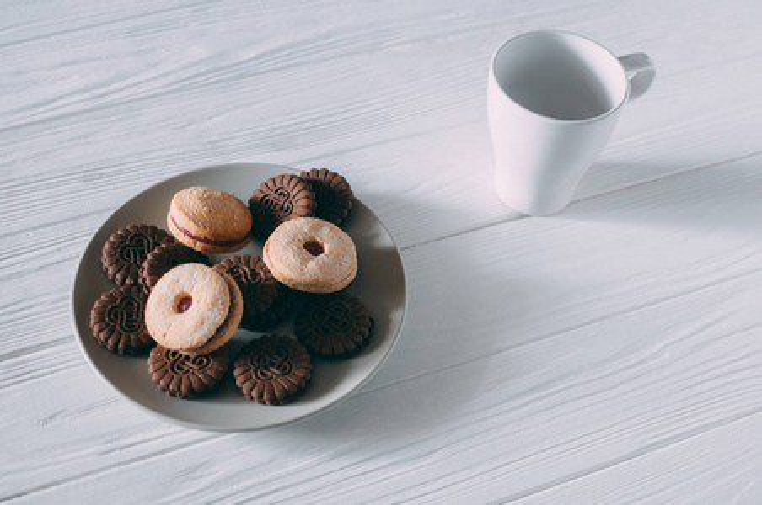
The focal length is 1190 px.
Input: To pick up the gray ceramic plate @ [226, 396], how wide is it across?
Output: 19.7 cm
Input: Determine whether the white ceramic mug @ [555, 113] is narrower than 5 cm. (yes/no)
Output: no
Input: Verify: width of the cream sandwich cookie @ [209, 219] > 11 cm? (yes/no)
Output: no
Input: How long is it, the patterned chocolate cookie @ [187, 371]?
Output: 4.4 cm
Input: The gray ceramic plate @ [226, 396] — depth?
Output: 68.1 cm
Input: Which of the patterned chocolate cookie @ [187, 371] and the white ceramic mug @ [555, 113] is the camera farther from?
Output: the white ceramic mug
